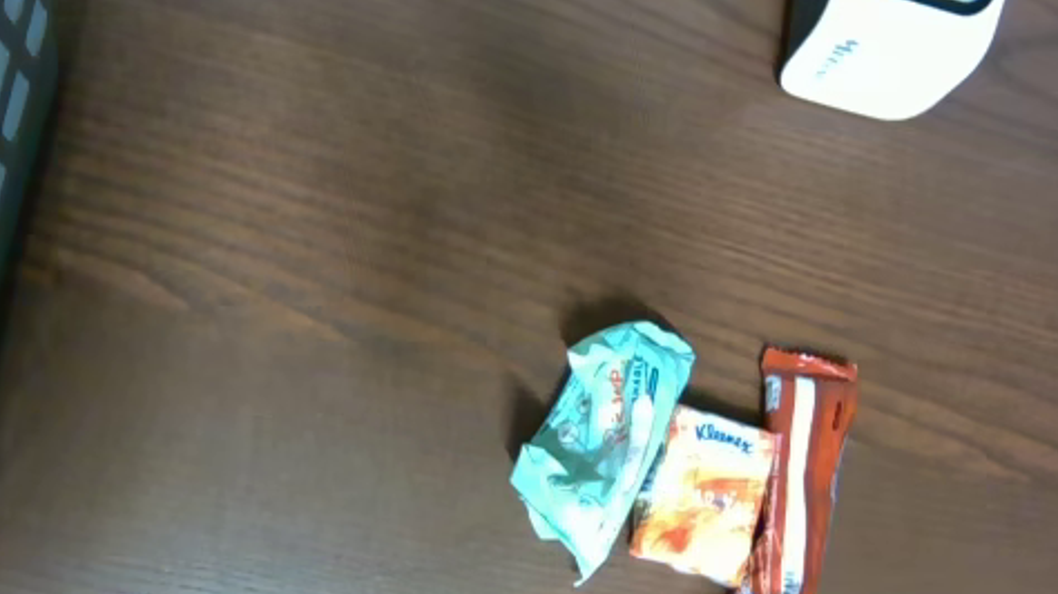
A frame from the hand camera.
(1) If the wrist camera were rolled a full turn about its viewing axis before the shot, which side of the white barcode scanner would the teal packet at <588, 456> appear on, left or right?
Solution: left
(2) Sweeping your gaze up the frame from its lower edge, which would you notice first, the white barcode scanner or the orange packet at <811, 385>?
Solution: the orange packet
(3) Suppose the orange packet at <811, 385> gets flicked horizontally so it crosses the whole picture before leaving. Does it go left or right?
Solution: left
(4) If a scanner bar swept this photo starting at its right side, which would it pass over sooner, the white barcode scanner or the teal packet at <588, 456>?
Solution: the white barcode scanner
